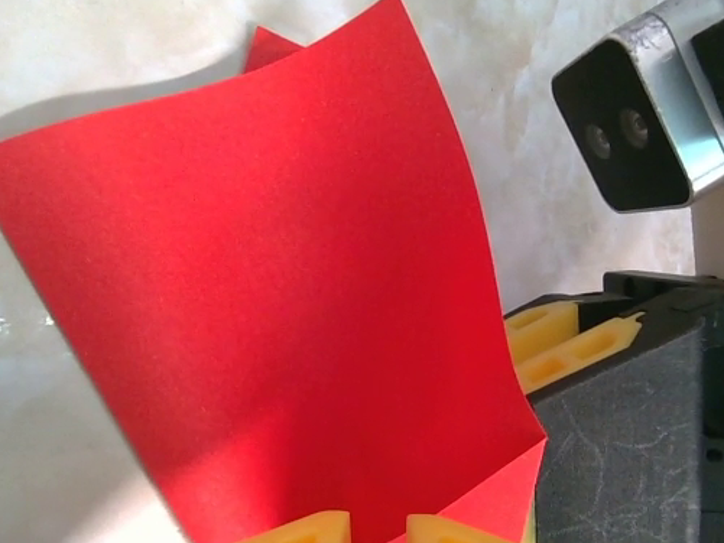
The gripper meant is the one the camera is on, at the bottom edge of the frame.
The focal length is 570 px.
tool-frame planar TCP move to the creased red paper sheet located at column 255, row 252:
left 28 millimetres, then up 33 millimetres
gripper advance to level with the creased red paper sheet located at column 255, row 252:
52 millimetres
